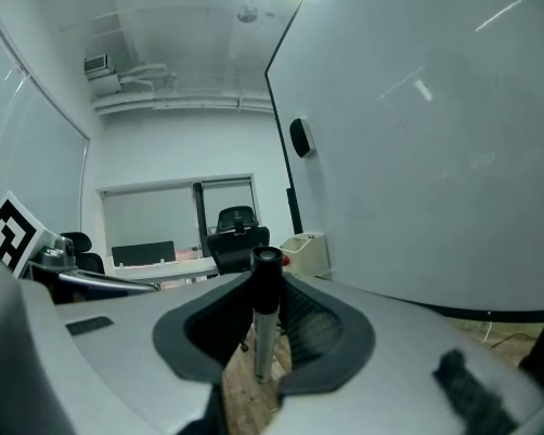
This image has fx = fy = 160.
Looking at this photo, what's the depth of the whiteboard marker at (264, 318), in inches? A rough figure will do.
4
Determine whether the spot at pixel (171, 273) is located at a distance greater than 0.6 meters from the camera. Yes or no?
Yes
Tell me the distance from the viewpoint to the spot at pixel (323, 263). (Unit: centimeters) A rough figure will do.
45
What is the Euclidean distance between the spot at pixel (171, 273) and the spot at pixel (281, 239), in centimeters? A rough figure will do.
146
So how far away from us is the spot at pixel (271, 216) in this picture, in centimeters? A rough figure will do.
233
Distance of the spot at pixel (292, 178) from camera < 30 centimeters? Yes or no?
No
